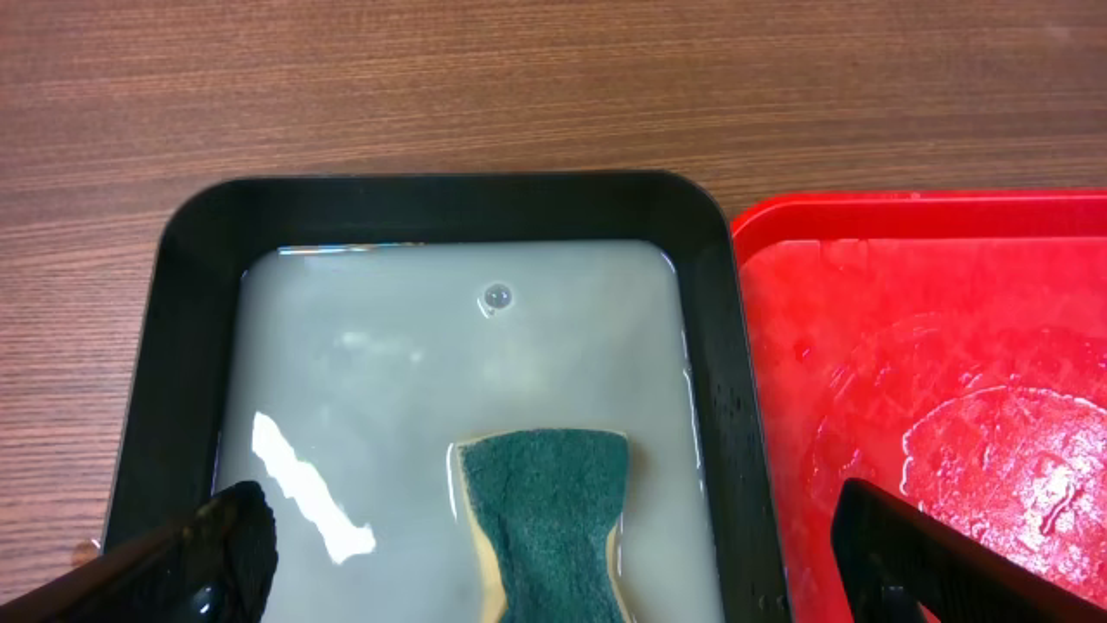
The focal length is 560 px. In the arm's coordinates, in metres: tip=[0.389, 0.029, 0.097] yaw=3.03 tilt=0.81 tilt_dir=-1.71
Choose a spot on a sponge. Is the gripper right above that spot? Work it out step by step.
Sponge: at (543, 476)
Where the gripper would land: (542, 515)
Offset right in the picture: about 0.000 m
Offset up in the picture: about 0.012 m
Picture right, in the arm's axes = (cos(yaw), sin(yaw)) = (cos(3.03), sin(3.03)) = (-0.994, 0.111)
Picture up, in the arm's axes = (-sin(yaw), cos(yaw)) = (-0.111, -0.994)
Move = offset right * picture right + offset up * picture up = 0.000 * (-0.994, 0.111) + 0.012 * (-0.111, -0.994) = (-0.001, -0.012) m
Target = tip + move = (0.389, 0.029) + (-0.001, -0.012) = (0.388, 0.017) m
Distance to move = sqrt((-0.001)^2 + (-0.012)^2) = 0.012 m
Lined up (within 0.02 m)? 0.012 < 0.02, so yes
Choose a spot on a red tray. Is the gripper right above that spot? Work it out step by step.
Red tray: at (924, 295)
Where the gripper would land: (542, 515)
Offset right in the picture: about 0.155 m
Offset up in the picture: about 0.086 m
Picture right, in the arm's axes = (cos(yaw), sin(yaw)) = (cos(3.03), sin(3.03)) = (-0.994, 0.111)
Picture up, in the arm's axes = (-sin(yaw), cos(yaw)) = (-0.111, -0.994)
Move = offset right * picture right + offset up * picture up = 0.155 * (-0.994, 0.111) + 0.086 * (-0.111, -0.994) = (-0.164, -0.068) m
Target = tip + move = (0.389, 0.029) + (-0.164, -0.068) = (0.225, -0.039) m
Distance to move = sqrt((-0.164)^2 + (-0.068)^2) = 0.178 m
Lined up (within 0.02 m)? 0.178 >= 0.02, so no
